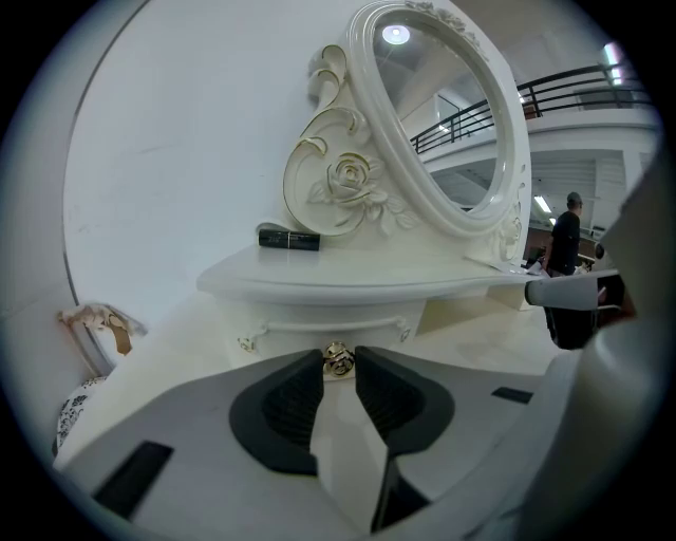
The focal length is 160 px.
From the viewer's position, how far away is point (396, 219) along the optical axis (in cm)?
22.8

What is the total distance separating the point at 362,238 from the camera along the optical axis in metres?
0.23

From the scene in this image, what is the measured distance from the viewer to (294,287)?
0.336ft

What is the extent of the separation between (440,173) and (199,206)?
4.41 metres

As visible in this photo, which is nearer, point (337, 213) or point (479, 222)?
point (337, 213)

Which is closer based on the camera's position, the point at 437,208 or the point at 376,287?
the point at 376,287

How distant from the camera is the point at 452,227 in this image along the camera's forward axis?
0.793 ft

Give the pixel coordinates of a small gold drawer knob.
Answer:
(338, 360)

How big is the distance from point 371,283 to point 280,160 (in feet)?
0.64

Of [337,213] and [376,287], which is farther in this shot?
[337,213]

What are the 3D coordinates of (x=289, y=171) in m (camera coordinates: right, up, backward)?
(-0.057, 0.117, -0.172)

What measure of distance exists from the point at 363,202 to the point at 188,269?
29.1 centimetres

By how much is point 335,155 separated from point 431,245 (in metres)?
0.21

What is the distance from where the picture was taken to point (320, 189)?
0.18 m

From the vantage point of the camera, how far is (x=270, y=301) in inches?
3.91

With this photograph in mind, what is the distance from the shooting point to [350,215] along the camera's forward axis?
0.21 metres

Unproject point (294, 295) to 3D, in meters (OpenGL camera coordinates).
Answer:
(-0.028, -0.018, -0.101)

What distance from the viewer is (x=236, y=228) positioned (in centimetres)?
20.0
